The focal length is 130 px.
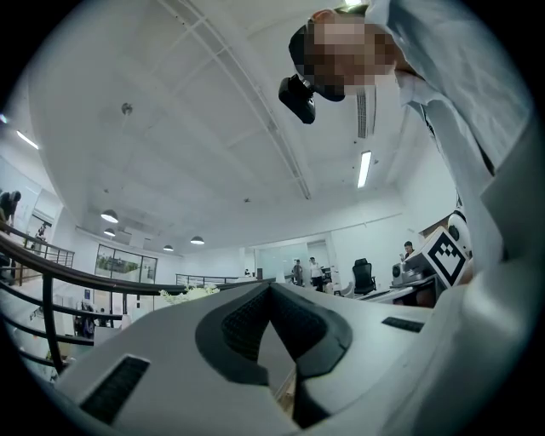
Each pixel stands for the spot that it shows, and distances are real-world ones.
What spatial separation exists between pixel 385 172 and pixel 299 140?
9.988 ft

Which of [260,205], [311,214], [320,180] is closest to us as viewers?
[320,180]

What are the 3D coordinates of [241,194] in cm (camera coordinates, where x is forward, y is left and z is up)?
(416.1, 105.7, 78.0)

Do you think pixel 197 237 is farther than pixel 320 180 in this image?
Yes

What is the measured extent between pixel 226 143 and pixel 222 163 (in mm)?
608

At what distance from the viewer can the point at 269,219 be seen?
4605mm

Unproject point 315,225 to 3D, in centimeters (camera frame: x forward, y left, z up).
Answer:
(401.8, -136.1, -23.4)

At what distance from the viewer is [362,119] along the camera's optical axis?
4.375 ft

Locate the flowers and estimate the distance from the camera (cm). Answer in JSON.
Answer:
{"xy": [189, 293], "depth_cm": 30.6}

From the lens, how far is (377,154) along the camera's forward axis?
100.35 inches

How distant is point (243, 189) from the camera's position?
3.947 meters

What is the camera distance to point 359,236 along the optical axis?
3.500 m

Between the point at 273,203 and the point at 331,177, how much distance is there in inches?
86.23

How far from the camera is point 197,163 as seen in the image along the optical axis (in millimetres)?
2812

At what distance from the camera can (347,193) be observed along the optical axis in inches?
152.55

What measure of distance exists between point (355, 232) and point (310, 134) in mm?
3080

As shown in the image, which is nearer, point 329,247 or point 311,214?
point 311,214

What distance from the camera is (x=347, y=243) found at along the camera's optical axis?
11.841 feet
